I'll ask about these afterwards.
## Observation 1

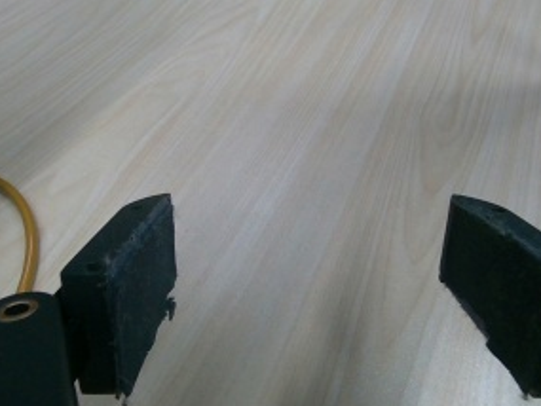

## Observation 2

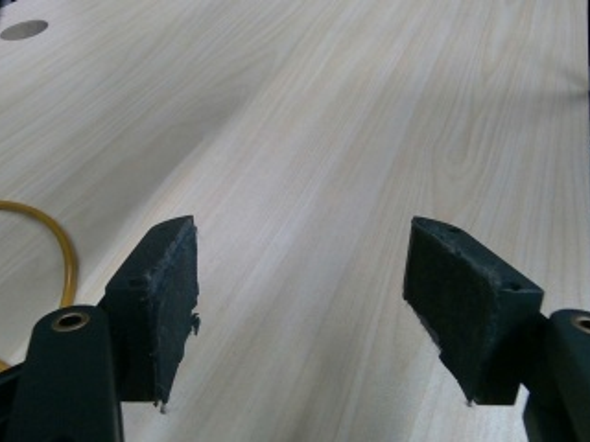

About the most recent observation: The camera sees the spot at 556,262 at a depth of 202 millimeters.
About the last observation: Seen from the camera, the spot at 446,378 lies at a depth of 166 millimeters.
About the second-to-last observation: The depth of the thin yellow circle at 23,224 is 204 millimeters.
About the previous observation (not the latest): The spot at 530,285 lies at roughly 73 millimeters from the camera.
